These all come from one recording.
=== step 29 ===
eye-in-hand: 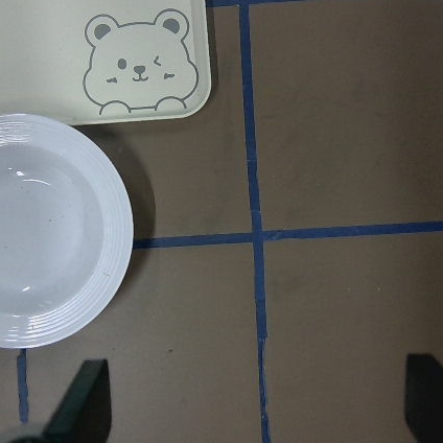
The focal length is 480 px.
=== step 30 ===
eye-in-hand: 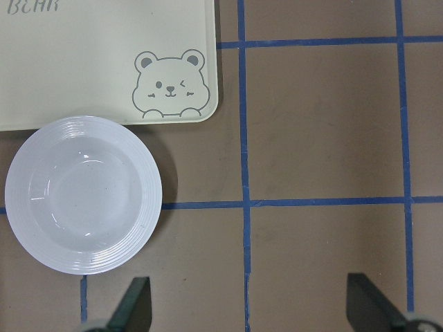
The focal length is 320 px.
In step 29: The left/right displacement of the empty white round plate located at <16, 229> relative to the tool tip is 8.5 inches left.
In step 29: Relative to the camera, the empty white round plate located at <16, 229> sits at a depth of 19.1 inches.
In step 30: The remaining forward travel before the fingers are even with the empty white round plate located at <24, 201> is 11.6 inches.
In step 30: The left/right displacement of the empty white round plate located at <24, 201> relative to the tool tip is 11.6 inches left.
